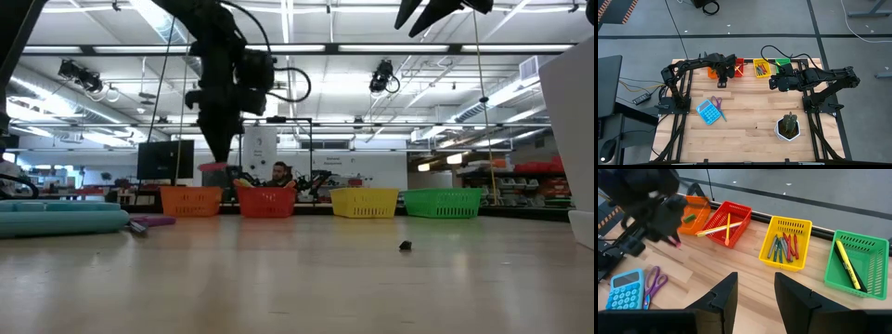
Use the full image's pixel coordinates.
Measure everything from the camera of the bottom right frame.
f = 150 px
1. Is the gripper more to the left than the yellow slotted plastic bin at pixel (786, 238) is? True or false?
True
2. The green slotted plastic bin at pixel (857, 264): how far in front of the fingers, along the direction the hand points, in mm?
254 millimetres
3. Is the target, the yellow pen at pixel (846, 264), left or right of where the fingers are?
Right
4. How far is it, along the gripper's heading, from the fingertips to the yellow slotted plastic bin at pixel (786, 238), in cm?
35.0 centimetres
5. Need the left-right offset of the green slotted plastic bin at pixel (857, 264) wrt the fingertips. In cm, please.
28.4 centimetres right
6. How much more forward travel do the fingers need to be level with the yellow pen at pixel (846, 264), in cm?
23.6 centimetres
